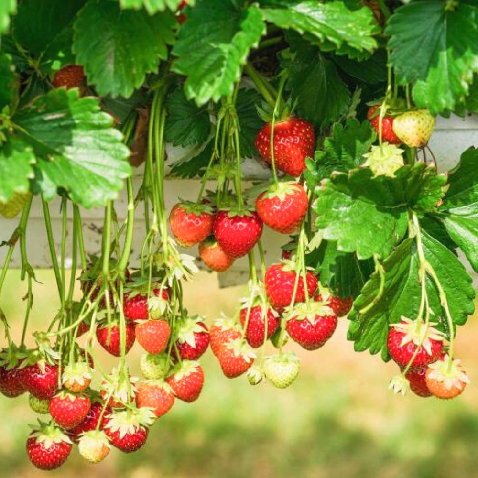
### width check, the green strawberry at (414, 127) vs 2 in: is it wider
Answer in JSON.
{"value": false}

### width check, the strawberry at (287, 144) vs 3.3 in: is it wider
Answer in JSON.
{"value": false}

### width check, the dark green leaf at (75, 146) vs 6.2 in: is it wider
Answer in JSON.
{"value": false}

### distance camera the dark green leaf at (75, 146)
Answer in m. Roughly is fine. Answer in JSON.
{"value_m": 0.84}

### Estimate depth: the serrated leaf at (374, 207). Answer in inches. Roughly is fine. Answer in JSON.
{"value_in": 35}

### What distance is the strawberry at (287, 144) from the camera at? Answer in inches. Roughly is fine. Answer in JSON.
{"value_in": 37}

